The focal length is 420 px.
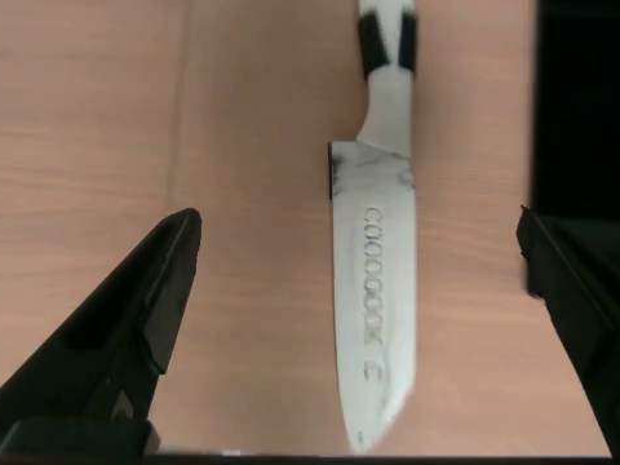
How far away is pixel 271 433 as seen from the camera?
23.5cm

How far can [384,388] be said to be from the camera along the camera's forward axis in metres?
0.22

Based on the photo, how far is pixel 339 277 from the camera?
23.1 centimetres

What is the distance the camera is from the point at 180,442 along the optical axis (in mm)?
236

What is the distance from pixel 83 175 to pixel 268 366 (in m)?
0.15

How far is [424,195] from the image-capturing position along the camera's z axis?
244mm

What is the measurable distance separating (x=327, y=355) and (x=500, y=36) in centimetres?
21.8

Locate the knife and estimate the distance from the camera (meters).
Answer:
(375, 297), 0.228 meters

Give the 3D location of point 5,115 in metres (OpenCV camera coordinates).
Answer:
(-0.177, -0.068, 0.255)

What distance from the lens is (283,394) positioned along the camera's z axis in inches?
9.31

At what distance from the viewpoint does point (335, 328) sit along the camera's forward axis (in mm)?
234

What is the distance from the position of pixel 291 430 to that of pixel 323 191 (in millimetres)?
135

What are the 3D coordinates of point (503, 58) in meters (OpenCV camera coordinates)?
(0.118, -0.106, 0.251)

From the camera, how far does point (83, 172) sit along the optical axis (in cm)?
25.1

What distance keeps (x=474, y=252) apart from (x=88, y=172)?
229 millimetres
